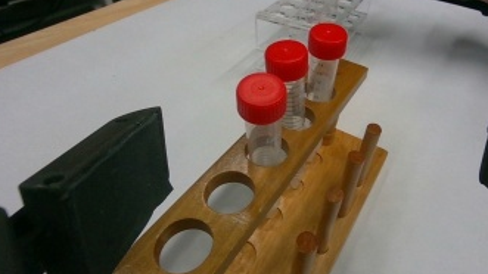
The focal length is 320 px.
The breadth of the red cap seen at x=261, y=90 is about 1.9 cm.
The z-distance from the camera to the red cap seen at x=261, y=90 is 12.9 cm.
